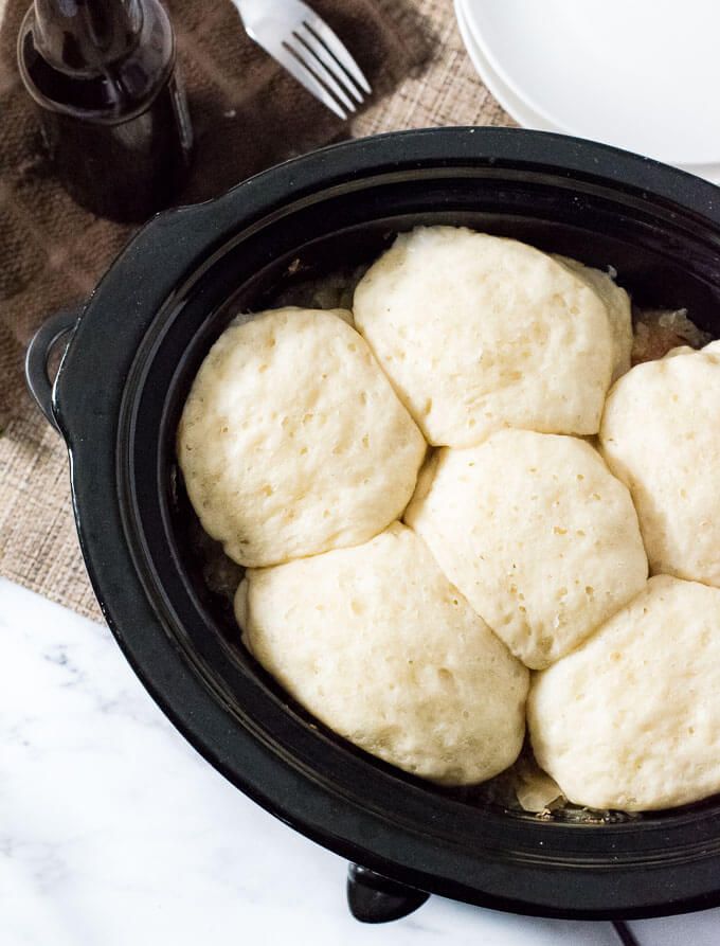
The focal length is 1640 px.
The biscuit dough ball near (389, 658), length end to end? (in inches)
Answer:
4.5 inches.
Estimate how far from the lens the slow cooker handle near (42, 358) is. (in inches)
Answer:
24.2 inches.
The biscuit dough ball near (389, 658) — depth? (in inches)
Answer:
22.5 inches.
